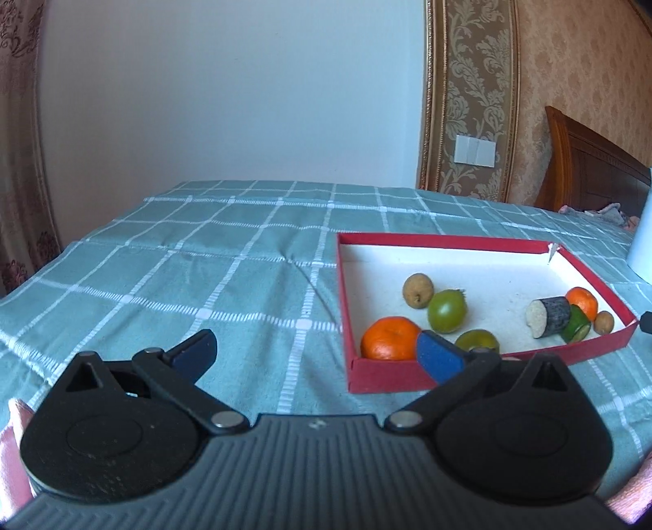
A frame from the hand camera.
The green round fruit at (446, 312) from the dark cut cylinder at (548, 316), distance in millimetres? Digits only. Answer: 99
How far from the camera would you say the green round fruit at (446, 312) is in millimetres? Digits only. Answer: 225
Where along the depth axis is the dark cut cylinder at (548, 316), counting from the camera in millimetres? Digits only. Answer: 203
I'd like the distance from the camera to the small brown fruit at (416, 290). (Unit: millimetres) Digits only. Answer: 262
dist the point at (519, 230) to the small brown fruit at (416, 290) in millimetres? Digits only. Answer: 368
What distance separates the red tray at (448, 241) from the camera in millimetres? Digits only. Answer: 338
What's the additional depth of the point at (523, 110) compared with the point at (501, 318) in millimetres? Digits only. Answer: 618
I'd like the distance from the camera to the point at (259, 39). (Unit: millimetres) Digits only. Answer: 686
